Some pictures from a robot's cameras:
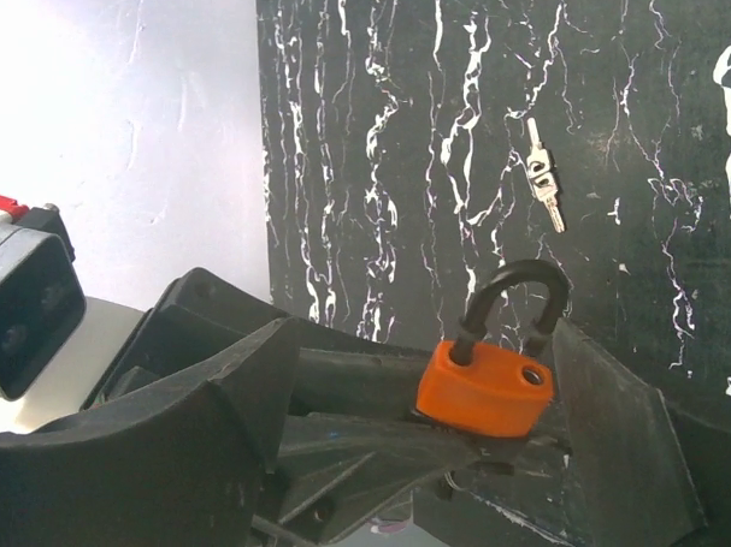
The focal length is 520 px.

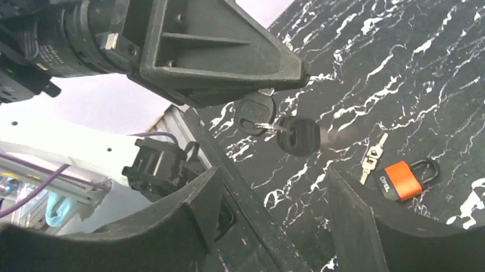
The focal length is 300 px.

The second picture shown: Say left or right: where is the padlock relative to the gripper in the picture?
Right
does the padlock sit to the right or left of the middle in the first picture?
Right
